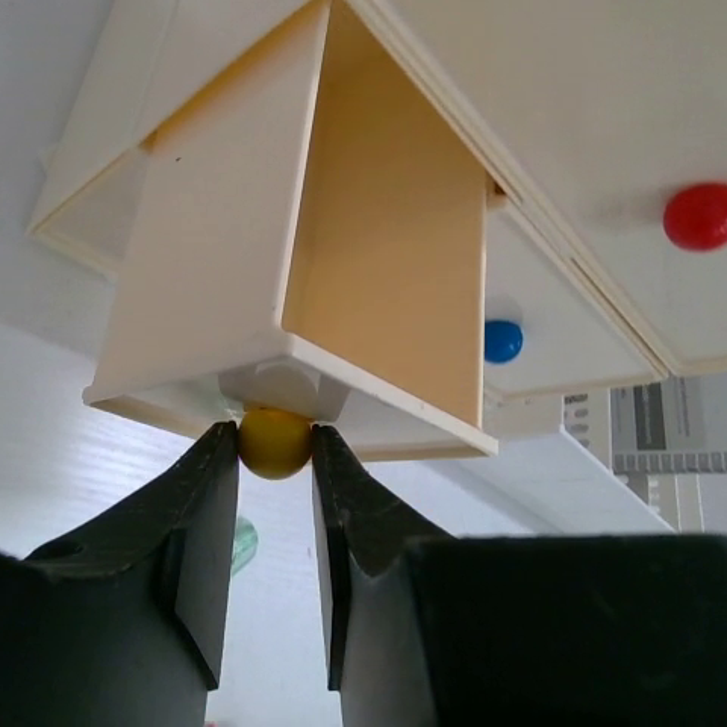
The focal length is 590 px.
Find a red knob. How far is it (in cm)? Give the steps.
Position in the image: (706, 212)
Edge pixels: (705, 184), (705, 250)
Size in the image = 250 - 184 = 66 px
Real size ≈ 1.8 cm
Distance from the camera = focal length * real size / size in the image = 590 * 1.8 / 66 = 16.1 cm
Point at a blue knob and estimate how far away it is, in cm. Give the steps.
Position in the image: (505, 333)
Edge pixels: (504, 320), (504, 362)
Size in the image = 362 - 320 = 42 px
Real size ≈ 1.7 cm
Distance from the camera = focal length * real size / size in the image = 590 * 1.7 / 42 = 23.9 cm
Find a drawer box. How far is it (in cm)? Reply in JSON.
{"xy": [302, 273], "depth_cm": 20.0}
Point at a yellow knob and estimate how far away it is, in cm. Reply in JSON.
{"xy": [271, 438], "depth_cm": 13.6}
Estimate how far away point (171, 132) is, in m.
0.163
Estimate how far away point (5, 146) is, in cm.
23.1
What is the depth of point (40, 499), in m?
0.216
